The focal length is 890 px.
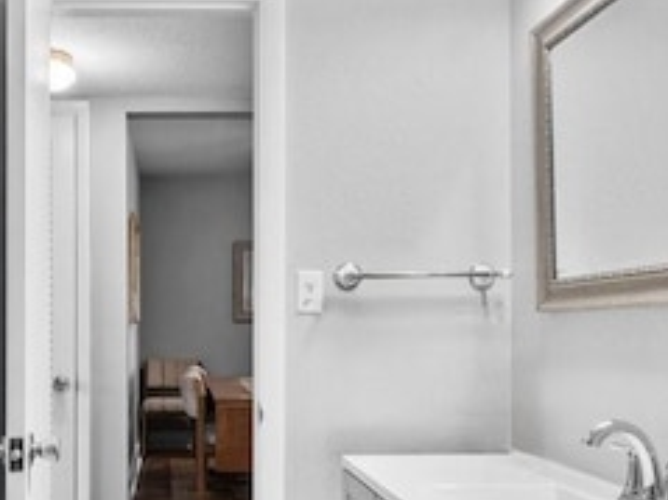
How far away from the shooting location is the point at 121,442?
3.58 metres

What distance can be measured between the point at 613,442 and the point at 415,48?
119 cm

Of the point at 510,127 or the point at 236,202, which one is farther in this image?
the point at 236,202

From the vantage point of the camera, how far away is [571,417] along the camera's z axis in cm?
209

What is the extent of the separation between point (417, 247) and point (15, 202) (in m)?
1.16

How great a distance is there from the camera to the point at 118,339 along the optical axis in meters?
3.61

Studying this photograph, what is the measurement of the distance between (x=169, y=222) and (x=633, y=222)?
6229 mm

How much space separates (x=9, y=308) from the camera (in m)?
1.54

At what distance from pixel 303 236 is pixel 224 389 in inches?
139

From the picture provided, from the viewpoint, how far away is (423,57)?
8.05 feet

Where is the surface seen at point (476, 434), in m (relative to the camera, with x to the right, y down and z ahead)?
(0.36, 0.49, 2.40)

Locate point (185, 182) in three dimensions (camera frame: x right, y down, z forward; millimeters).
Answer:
(-1326, -585, 7820)

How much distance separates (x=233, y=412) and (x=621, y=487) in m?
3.57

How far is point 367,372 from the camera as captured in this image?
236 centimetres

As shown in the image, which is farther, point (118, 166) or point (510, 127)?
point (118, 166)

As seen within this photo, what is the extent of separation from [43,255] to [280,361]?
694 mm

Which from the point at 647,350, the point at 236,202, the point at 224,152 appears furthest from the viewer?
the point at 236,202

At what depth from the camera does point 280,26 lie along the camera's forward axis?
237 cm

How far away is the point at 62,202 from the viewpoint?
11.3 feet

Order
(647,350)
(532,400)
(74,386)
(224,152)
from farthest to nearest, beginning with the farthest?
1. (224,152)
2. (74,386)
3. (532,400)
4. (647,350)

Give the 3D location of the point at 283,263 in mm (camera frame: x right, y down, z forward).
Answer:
(-139, 39, 2333)

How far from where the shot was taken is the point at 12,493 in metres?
1.51
